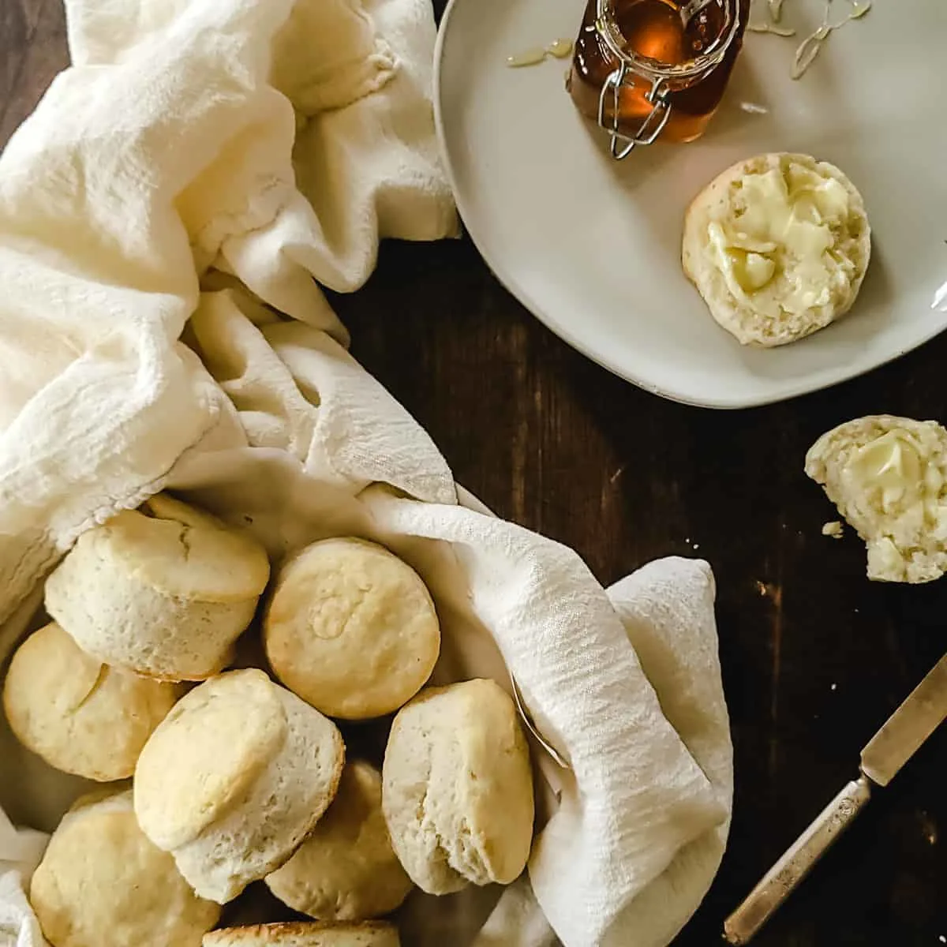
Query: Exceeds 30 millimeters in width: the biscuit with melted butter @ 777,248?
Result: Yes
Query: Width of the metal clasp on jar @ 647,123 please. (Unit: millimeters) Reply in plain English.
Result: The span of the metal clasp on jar @ 647,123 from edge to edge is 23 millimeters.
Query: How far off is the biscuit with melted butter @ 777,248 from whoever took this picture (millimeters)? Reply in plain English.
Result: The z-distance from the camera to the biscuit with melted butter @ 777,248 is 513 millimeters.
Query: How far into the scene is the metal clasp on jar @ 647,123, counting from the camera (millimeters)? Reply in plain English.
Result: The camera depth at the metal clasp on jar @ 647,123 is 513 millimeters.
